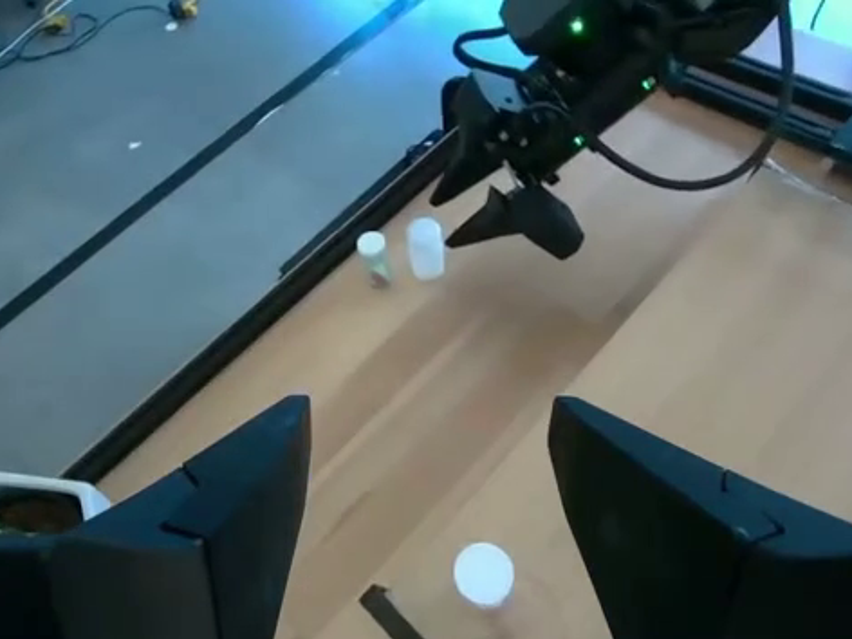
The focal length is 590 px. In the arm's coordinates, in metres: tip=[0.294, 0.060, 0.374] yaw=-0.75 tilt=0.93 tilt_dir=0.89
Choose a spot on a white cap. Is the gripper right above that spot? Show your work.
White cap: at (484, 567)
Where the gripper would land: (436, 613)
Offset right in the picture ≈ 0.022 m
Offset up in the picture ≈ 0.011 m
Picture right, in the arm's axes = (cos(yaw), sin(yaw)) = (cos(-0.75), sin(-0.75)) = (0.732, -0.682)
Picture up, in the arm's axes = (-sin(yaw), cos(yaw)) = (0.682, 0.732)
Move = offset right · picture right + offset up · picture up = 0.022 · (0.732, -0.682) + 0.011 · (0.682, 0.732) = (0.024, -0.007) m
Goal = tip + move = (0.294, 0.060) + (0.024, -0.007) = (0.318, 0.053) m
Length of the move = √(0.024² + (-0.007)²) = 0.025 m
Lined up (within 0.02 m)? 0.025 ≥ 0.02, so no
